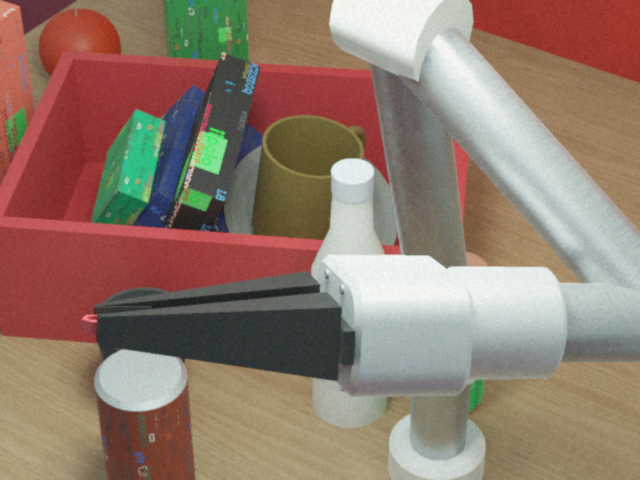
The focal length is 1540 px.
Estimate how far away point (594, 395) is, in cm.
124.9
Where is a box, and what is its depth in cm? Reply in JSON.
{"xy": [129, 171], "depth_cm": 128.3}
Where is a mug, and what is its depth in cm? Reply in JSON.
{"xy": [296, 193], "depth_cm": 125.1}
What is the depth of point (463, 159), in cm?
129.6
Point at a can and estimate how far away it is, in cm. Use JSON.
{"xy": [145, 417], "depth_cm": 107.7}
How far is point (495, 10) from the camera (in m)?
1.656
